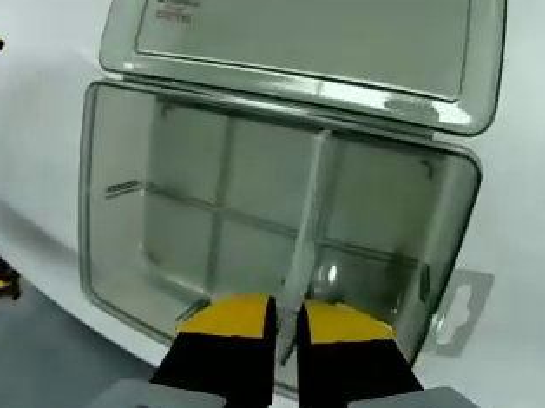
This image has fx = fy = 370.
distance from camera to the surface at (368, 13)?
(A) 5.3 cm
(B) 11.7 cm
B
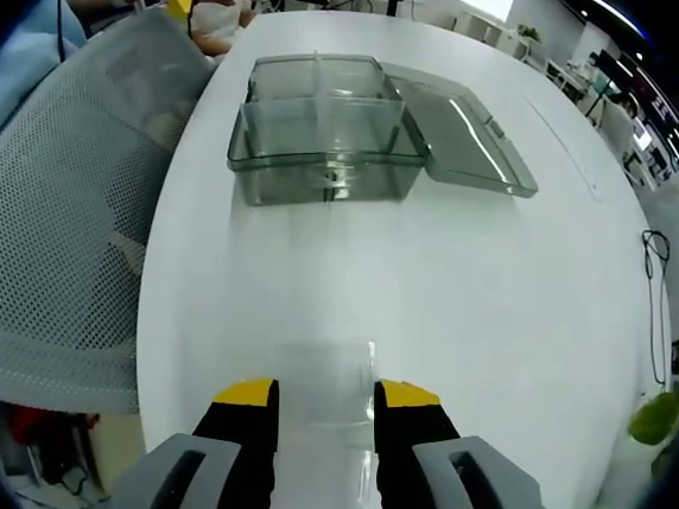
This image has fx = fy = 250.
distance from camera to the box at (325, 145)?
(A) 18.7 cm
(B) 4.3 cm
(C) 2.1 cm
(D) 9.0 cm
A
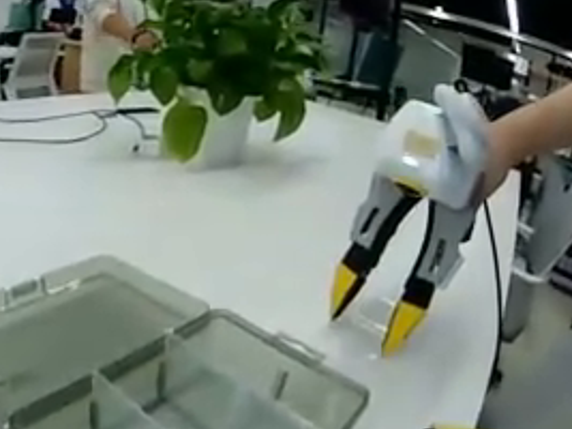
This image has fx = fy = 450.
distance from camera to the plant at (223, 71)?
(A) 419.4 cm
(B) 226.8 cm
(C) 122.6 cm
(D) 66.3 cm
D
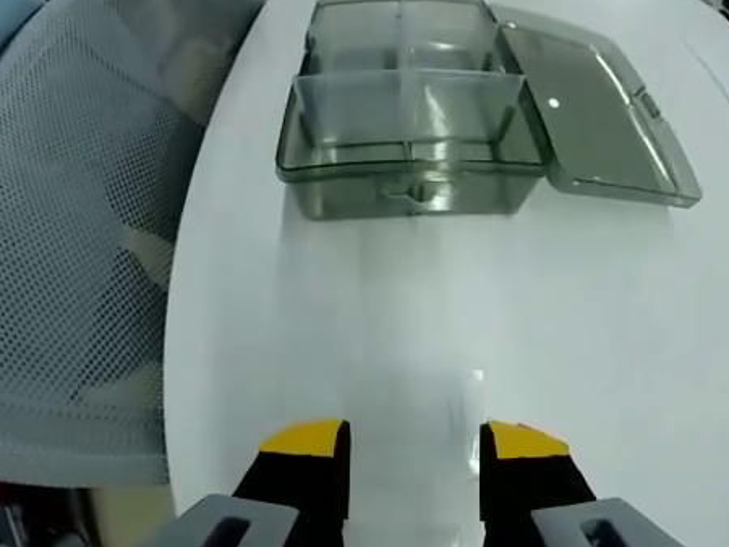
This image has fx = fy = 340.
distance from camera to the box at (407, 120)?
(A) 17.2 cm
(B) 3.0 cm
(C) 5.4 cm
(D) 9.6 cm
A
